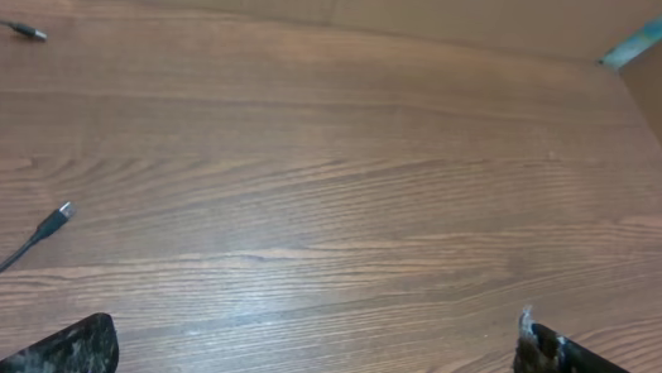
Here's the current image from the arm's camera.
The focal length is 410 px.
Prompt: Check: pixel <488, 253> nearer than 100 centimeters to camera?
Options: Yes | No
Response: Yes

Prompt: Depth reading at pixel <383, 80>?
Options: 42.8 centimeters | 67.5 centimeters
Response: 67.5 centimeters

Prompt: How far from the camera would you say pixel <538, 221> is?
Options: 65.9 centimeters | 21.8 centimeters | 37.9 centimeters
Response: 65.9 centimeters

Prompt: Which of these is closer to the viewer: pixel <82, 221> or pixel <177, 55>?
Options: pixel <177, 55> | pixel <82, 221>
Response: pixel <82, 221>

